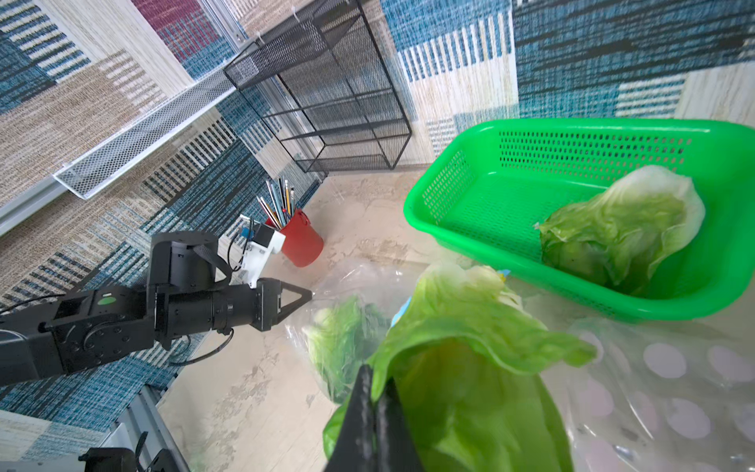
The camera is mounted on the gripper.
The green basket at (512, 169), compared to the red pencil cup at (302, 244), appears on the right side in the image.
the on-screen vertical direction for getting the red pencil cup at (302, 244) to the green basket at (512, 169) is up
